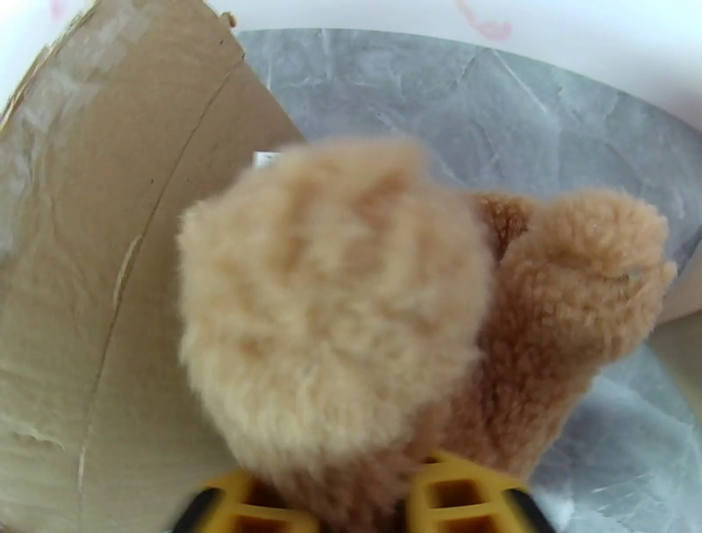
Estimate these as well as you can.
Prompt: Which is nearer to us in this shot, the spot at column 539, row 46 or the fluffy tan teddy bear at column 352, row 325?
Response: The fluffy tan teddy bear at column 352, row 325.

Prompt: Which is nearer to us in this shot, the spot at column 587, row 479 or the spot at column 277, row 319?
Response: The spot at column 277, row 319.

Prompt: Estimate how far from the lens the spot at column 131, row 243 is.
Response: About 4.0 inches.

